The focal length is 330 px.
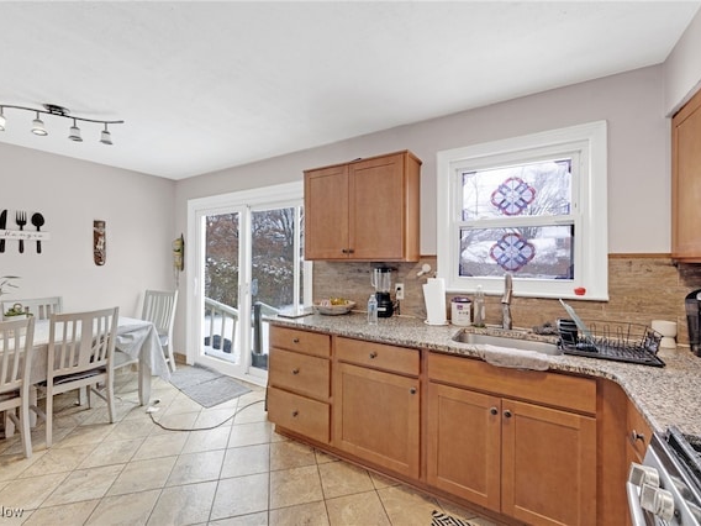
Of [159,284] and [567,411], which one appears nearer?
[567,411]

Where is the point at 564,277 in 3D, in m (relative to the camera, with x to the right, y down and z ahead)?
(1.39, 0.09, 2.14)

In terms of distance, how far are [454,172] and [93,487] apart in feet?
10.3

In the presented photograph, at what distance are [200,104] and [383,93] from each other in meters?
1.30

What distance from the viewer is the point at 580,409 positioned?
146 centimetres

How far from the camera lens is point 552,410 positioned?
1.53 meters

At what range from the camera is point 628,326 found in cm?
190

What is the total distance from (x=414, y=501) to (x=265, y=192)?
3000 mm

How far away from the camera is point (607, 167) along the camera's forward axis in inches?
77.3

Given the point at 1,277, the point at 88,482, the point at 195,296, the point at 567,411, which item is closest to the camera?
the point at 567,411

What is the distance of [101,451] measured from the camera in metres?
2.33

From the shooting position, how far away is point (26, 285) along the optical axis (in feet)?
10.6

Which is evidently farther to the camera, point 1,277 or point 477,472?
point 1,277

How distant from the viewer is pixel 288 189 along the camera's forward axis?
3.39 meters

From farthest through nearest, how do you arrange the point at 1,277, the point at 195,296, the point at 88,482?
the point at 195,296 → the point at 1,277 → the point at 88,482

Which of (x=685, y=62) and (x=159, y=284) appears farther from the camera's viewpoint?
(x=159, y=284)

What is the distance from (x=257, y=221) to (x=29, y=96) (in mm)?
1996

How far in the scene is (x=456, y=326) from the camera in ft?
7.43

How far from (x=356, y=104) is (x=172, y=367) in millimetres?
3339

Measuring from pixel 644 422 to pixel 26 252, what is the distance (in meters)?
4.77

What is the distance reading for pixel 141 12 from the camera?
57.9 inches

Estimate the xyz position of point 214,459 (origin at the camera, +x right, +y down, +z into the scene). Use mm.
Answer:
(-940, 1357, 2263)

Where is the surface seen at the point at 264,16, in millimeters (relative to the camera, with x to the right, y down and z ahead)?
(-391, -1124, 1498)
